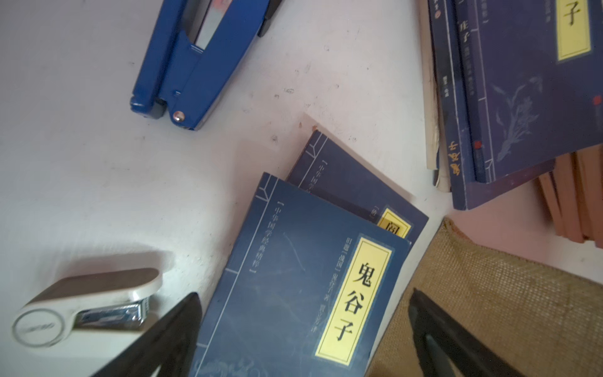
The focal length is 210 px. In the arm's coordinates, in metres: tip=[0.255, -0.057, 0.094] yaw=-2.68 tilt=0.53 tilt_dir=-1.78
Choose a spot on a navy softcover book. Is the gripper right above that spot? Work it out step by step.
Navy softcover book: at (294, 316)
Going straight down, the gripper lands at: (275, 255)
Offset right in the picture ≈ 0.014 m
Offset up in the picture ≈ -0.046 m
Picture right, in the arm's axes = (cos(yaw), sin(yaw)) = (cos(-2.68), sin(-2.68)) = (-0.895, -0.445)
Picture up, in the arm's axes = (-sin(yaw), cos(yaw)) = (0.445, -0.895)
Move = offset right × picture right + offset up × picture up = 0.014 × (-0.895, -0.445) + (-0.046) × (0.445, -0.895) = (-0.033, 0.035) m
Target = tip + move = (0.255, -0.057) + (-0.033, 0.035) = (0.222, -0.022) m
Distance to move = √((-0.033)² + 0.035²) = 0.048 m
Lined up (within 0.02 m)? 0.048 ≥ 0.02, so no
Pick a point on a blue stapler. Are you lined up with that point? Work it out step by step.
Blue stapler: at (204, 32)
Going straight down, the gripper lands at: (275, 255)
Offset right in the picture ≈ -0.042 m
Offset up in the picture ≈ 0.134 m
Picture right, in the arm's axes = (cos(yaw), sin(yaw)) = (cos(-2.68), sin(-2.68)) = (-0.895, -0.445)
Picture up, in the arm's axes = (-sin(yaw), cos(yaw)) = (0.445, -0.895)
Move = offset right × picture right + offset up × picture up = -0.042 × (-0.895, -0.445) + 0.134 × (0.445, -0.895) = (0.097, -0.101) m
Target = tip + move = (0.255, -0.057) + (0.097, -0.101) = (0.352, -0.158) m
Distance to move = √(0.097² + (-0.101)²) = 0.140 m
Lined up (within 0.02 m)? 0.140 ≥ 0.02, so no
